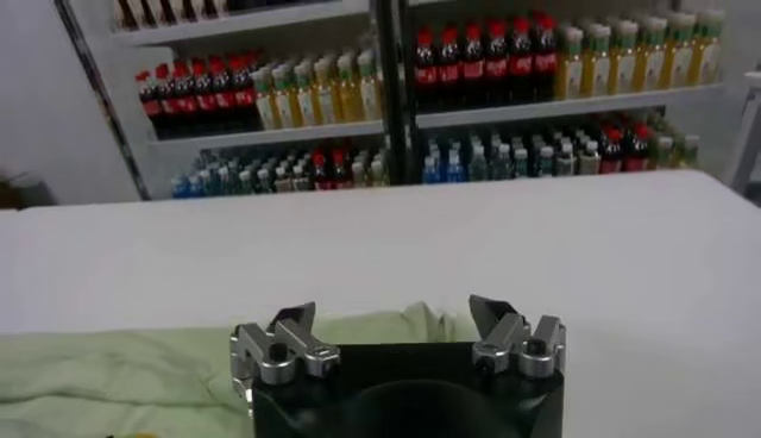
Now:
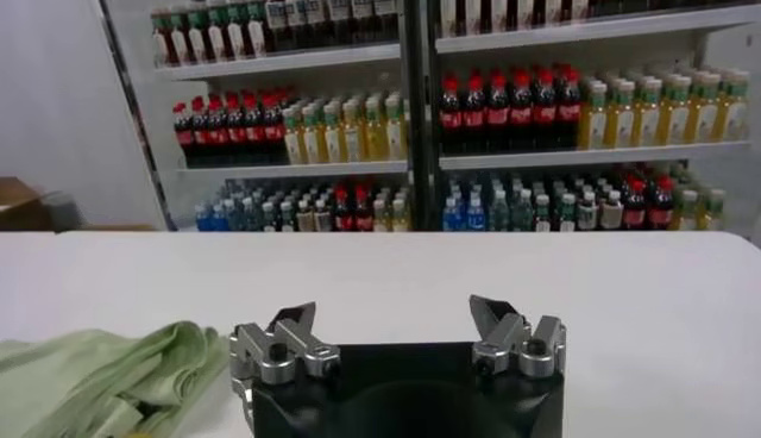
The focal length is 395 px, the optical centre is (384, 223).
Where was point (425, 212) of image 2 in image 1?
[404, 174]
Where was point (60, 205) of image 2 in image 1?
[29, 187]
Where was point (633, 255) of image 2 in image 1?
[601, 197]
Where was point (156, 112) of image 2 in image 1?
[119, 82]
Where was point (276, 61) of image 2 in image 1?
[241, 20]
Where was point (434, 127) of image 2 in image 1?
[409, 85]
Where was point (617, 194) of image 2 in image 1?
[595, 145]
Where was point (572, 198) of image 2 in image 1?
[550, 151]
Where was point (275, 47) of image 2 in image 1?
[237, 4]
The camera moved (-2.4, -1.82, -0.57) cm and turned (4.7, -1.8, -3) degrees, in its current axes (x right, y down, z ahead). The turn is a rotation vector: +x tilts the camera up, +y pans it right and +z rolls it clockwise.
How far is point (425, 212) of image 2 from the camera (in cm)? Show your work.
Same point in image 1: (404, 174)
Lens distortion: small
With the camera's turn undone = (404, 174) rotated by (-4.7, 1.8, 3) degrees = (418, 208)
Shift in x = 418 - 425 = -7 px, too small to triangulate
Depth: about 131.5 cm
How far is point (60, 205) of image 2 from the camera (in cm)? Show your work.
Same point in image 1: (29, 187)
Lens distortion: small
With the camera's turn undone = (29, 187) rotated by (-4.7, 1.8, 3) degrees = (54, 202)
Shift in x = 54 - 60 = -6 px, too small to triangulate
Depth: about 247.4 cm
